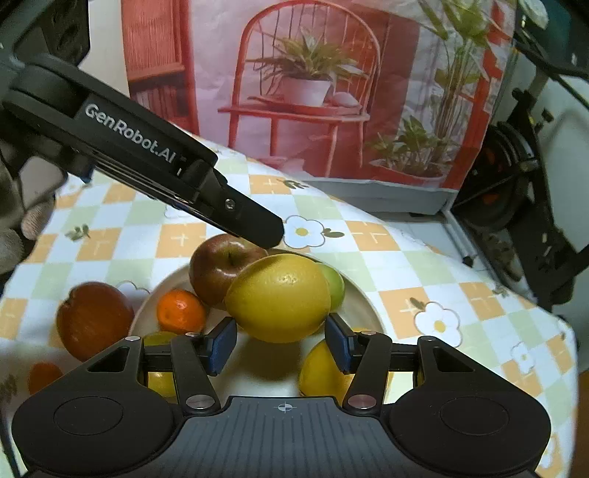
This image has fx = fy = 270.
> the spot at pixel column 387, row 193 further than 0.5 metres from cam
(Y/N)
Y
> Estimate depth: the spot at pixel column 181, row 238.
approx. 0.291 metres
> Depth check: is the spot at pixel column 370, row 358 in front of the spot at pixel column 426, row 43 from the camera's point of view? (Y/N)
Y
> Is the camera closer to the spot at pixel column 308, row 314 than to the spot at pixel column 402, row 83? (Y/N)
Y
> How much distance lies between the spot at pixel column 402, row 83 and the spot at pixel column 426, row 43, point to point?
approx. 0.169 metres
